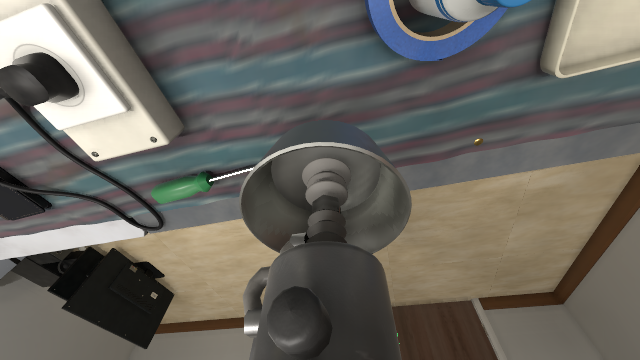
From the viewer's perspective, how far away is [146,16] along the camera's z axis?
214 millimetres

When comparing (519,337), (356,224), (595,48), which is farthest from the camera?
(519,337)

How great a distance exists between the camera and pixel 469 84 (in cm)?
24.2

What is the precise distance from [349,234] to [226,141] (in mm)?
223

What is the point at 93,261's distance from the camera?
1.76 m

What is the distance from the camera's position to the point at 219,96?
0.26 metres

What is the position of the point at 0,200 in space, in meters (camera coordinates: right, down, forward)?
(-0.470, 0.030, 0.350)

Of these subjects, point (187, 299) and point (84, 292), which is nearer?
point (84, 292)

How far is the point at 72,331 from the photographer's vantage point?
2.14m

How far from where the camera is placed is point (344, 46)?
224mm

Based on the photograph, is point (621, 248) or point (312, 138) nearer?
point (312, 138)

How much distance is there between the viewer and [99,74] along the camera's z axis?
201 mm

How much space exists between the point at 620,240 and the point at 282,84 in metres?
2.19

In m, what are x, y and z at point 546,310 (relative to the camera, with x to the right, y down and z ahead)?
(1.854, 1.068, 1.949)

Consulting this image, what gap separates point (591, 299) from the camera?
1.67m

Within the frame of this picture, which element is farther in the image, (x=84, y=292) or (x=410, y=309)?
(x=410, y=309)

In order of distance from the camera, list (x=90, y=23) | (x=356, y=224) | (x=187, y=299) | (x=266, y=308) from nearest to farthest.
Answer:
(x=266, y=308) < (x=356, y=224) < (x=90, y=23) < (x=187, y=299)

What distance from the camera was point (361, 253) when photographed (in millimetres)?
71

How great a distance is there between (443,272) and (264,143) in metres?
2.07

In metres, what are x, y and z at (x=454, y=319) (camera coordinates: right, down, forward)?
(1.166, 1.210, 2.064)

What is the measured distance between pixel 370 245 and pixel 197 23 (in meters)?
0.24

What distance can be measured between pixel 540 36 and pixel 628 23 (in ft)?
0.22

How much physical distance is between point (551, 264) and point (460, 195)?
113.2cm
